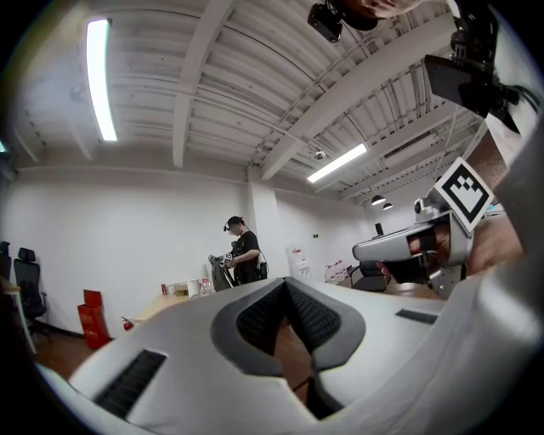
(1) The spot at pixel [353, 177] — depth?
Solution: about 3.56 m
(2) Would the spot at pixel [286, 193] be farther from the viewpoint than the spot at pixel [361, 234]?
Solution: no
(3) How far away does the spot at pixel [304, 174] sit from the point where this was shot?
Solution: about 3.09 m
